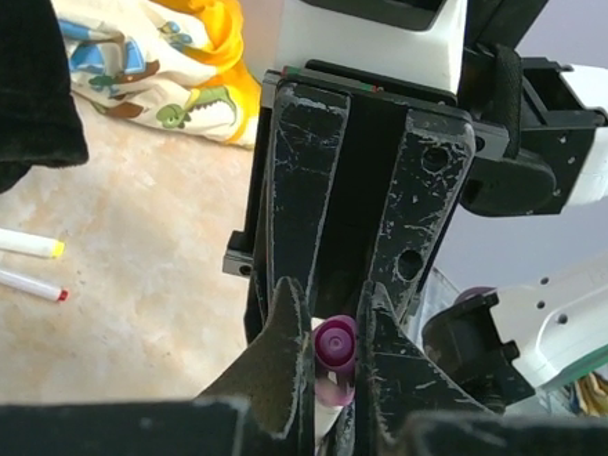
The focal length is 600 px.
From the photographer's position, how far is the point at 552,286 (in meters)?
0.436

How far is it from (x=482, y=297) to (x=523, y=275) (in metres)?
0.345

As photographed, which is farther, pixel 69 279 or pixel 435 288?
pixel 435 288

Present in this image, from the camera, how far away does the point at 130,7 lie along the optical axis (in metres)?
0.503

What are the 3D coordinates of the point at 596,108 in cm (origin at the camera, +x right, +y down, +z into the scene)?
(14.5, -5.9, 28.6)

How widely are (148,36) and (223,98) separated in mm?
108

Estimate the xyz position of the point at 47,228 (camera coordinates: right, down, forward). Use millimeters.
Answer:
(-173, 0, 415)

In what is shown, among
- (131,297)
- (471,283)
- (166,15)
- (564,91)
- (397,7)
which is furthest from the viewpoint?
(471,283)

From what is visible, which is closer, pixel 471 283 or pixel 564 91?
pixel 564 91

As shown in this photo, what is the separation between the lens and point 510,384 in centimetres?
43.2

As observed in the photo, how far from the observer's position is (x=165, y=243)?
19.13 inches

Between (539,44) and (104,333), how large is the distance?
1.715 feet

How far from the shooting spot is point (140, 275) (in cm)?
44.8

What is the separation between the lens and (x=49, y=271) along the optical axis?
0.396 metres

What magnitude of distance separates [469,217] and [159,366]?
1.576 feet

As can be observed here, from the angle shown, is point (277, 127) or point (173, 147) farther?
point (173, 147)

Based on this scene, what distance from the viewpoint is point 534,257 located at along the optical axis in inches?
29.89

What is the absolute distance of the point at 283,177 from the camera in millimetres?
178

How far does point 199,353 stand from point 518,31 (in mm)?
311

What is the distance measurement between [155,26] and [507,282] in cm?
53.8

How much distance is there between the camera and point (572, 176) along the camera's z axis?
0.290 metres

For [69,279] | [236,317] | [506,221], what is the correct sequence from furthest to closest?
[506,221], [236,317], [69,279]

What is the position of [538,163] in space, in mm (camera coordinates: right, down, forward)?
(107, -29, 266)
